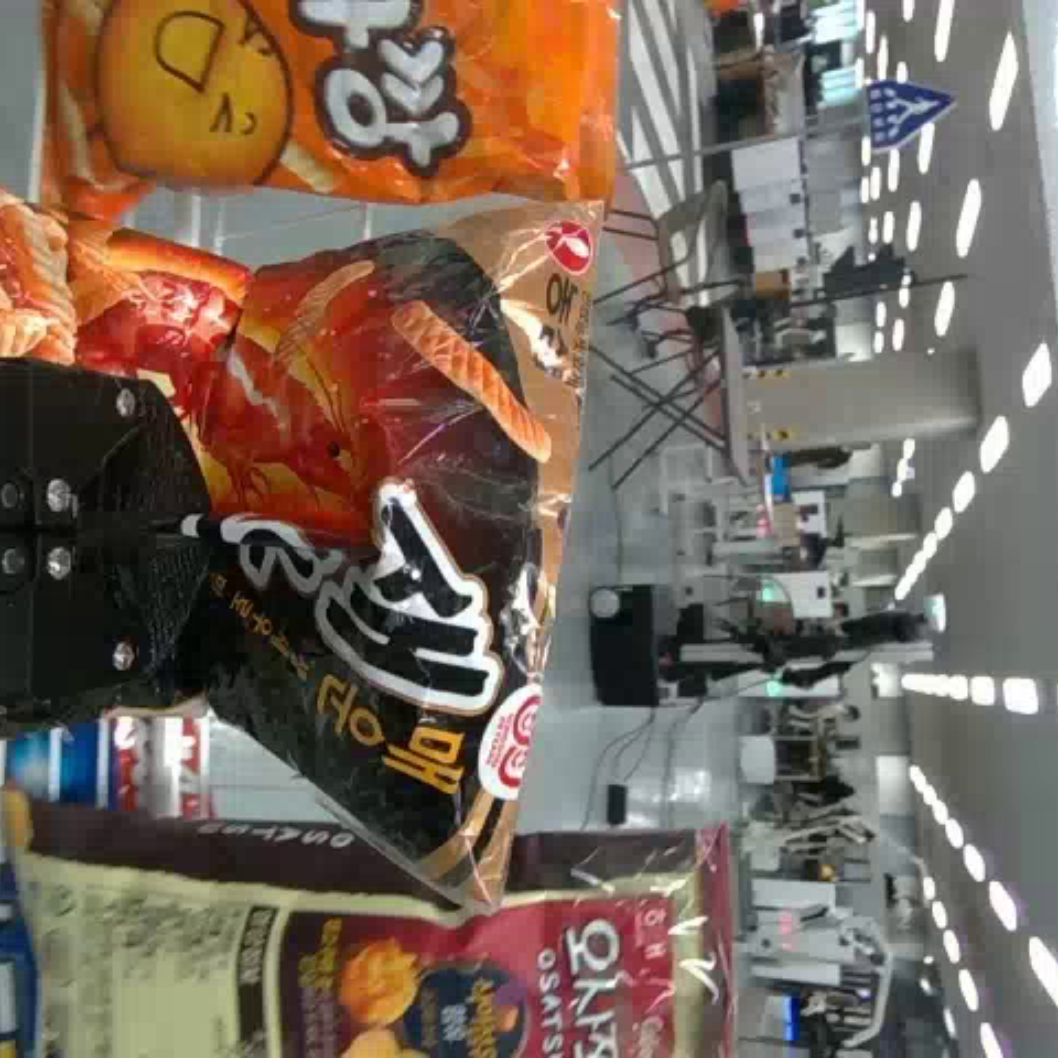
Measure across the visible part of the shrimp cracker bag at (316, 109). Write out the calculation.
Physical size ≈ 21.1 cm
Edge pixels: (49, 109), (613, 109)
Size in the image = 613 - 49 = 564 px
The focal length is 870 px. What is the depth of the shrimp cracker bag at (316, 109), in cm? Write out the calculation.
Depth = focal length · physical size / size in the image = 870 · 21.1 / 564 = 32.5 cm
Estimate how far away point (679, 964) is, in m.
0.249
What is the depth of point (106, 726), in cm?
35.0
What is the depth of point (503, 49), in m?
0.299
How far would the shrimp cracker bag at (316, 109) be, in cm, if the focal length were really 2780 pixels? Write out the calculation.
Depth = focal length · physical size / size in the image = 2780 · 21.1 / 564 = 104.0 cm
